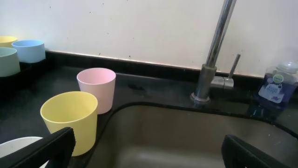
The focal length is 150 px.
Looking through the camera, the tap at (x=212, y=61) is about 15 inches away.
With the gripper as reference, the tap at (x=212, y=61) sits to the right.
